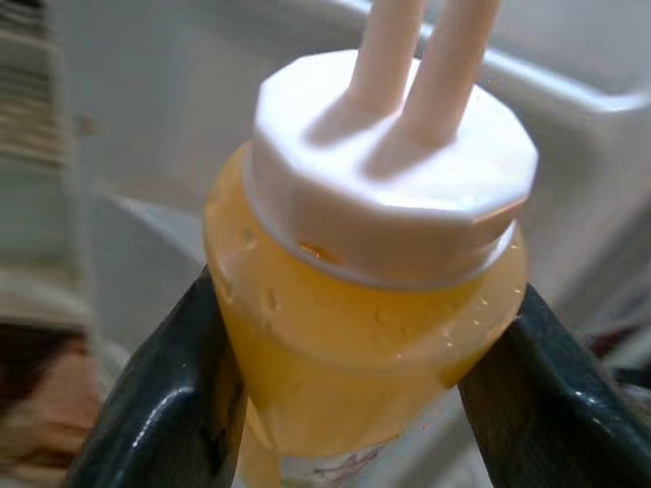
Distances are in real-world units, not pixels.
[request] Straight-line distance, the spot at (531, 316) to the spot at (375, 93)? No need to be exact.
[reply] Approximately 0.04 meters.
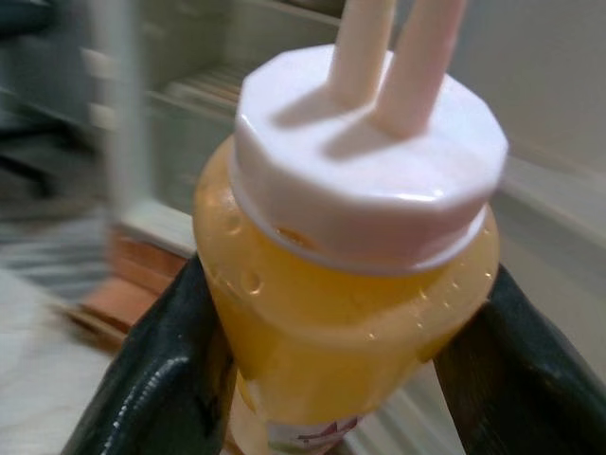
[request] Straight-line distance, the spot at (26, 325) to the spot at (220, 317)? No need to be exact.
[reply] Approximately 0.95 meters.
